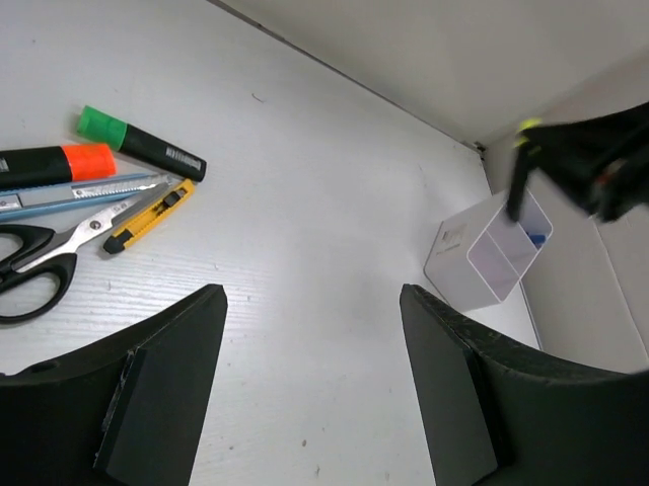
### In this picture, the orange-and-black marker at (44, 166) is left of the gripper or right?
left

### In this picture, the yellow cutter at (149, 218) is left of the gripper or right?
left

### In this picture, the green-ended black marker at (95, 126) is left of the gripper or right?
left

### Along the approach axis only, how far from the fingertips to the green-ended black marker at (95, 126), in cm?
18.6

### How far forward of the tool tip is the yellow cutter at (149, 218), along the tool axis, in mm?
140

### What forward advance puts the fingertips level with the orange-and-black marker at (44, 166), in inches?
5.3

